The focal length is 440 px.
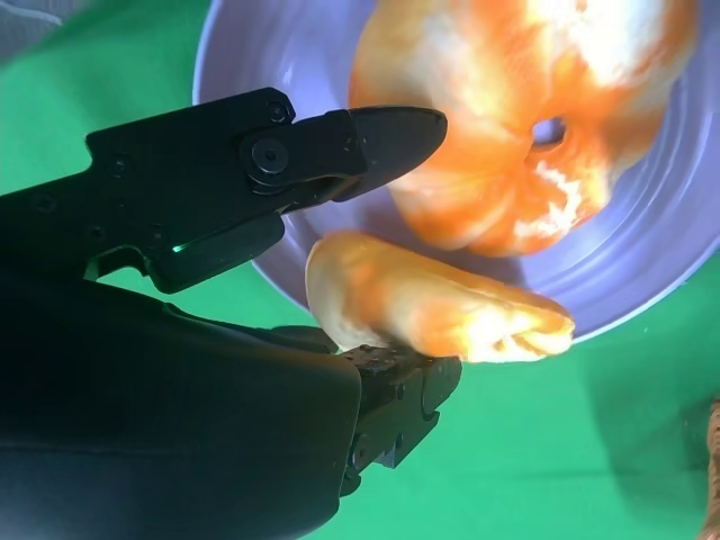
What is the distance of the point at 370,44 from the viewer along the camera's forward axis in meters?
0.115

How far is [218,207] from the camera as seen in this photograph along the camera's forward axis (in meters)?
0.077

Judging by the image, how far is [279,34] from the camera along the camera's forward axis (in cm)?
15.9

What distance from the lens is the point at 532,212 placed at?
140 millimetres

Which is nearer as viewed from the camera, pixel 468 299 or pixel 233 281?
pixel 468 299

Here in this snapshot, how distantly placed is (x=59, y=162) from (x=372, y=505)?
1.170 feet

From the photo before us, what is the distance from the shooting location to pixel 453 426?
292 millimetres

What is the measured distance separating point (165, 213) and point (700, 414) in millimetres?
288

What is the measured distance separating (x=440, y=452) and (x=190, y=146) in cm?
29.7

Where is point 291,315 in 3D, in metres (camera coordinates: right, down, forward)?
(-0.043, 0.027, 0.256)

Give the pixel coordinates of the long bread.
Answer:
(428, 309)

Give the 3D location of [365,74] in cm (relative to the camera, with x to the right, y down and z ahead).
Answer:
(0.0, -5.3, 11.9)

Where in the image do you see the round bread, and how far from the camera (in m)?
[506, 125], 0.114 m

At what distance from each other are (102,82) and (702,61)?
0.735 ft

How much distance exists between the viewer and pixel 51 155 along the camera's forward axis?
0.213 meters

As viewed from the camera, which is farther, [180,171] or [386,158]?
[386,158]

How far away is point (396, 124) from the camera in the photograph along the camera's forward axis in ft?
0.318

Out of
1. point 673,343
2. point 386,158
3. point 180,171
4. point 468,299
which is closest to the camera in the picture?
point 180,171

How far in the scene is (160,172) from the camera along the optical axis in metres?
0.072
